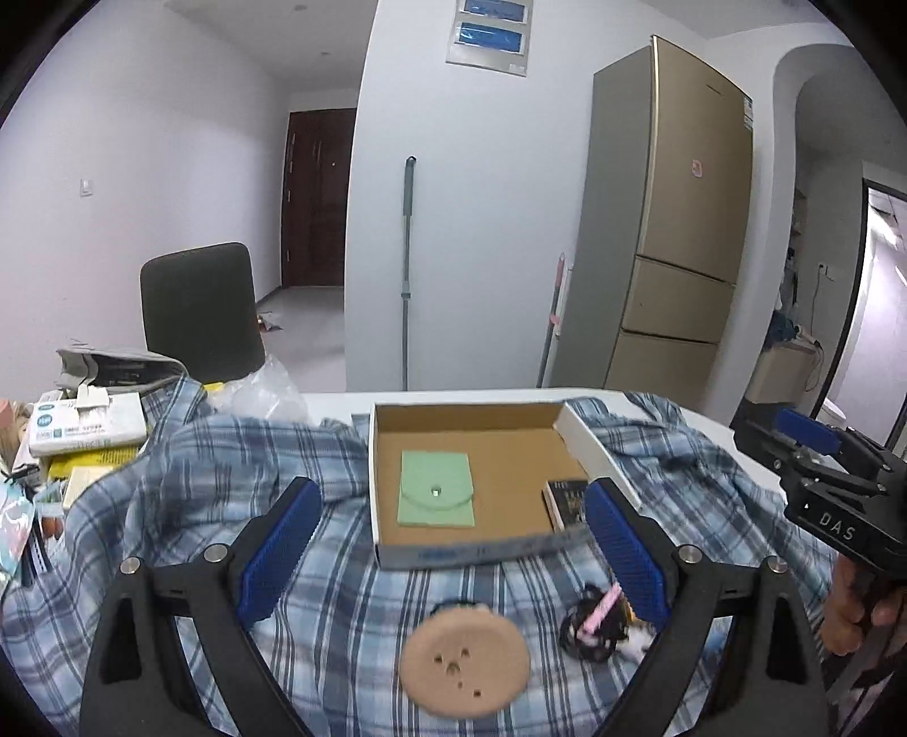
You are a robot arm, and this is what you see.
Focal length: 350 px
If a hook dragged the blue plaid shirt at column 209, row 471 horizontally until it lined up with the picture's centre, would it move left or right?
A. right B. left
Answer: A.
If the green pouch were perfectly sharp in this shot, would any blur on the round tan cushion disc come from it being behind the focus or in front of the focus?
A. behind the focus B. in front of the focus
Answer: B.
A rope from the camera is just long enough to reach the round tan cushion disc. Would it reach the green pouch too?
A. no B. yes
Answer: A.
